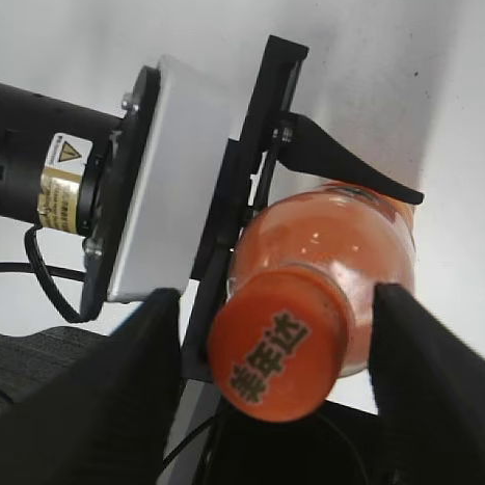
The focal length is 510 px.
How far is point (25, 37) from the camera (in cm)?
37.3
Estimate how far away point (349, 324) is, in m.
0.115
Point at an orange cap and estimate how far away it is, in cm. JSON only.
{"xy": [277, 339], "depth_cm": 10.8}
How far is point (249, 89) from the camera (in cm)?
34.5
